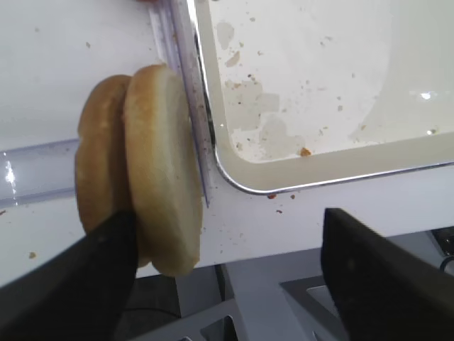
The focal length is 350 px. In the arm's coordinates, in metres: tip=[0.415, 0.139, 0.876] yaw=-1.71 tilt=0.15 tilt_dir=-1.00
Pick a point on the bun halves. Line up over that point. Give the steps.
Bun halves: at (153, 171)
Going straight down, the gripper lands at: (213, 167)
Gap right in the picture ≈ -0.025 m
Gap up in the picture ≈ 0.022 m
Picture right, in the arm's axes = (cos(yaw), sin(yaw)) = (cos(-1.71), sin(-1.71)) = (-0.139, -0.990)
Picture up, in the arm's axes = (-sin(yaw), cos(yaw)) = (0.990, -0.139)
Move = gap right × picture right + gap up × picture up = -0.025 × (-0.139, -0.990) + 0.022 × (0.990, -0.139) = (0.025, 0.022) m
New position = tip + move = (0.415, 0.139) + (0.025, 0.022) = (0.440, 0.161) m
Length of the move = √(0.025² + 0.022²) = 0.033 m
Lined up already (within 0.02 m)? 0.033 ≥ 0.02, so no
